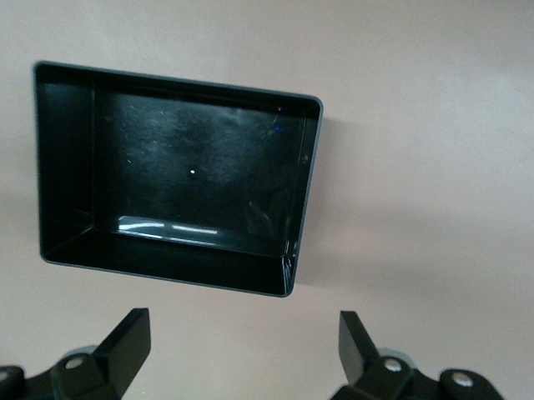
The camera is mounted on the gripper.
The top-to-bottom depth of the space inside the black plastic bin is 9.3 centimeters.
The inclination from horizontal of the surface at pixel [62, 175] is 87°.
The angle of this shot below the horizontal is 77°.
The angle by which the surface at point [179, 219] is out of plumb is 89°.
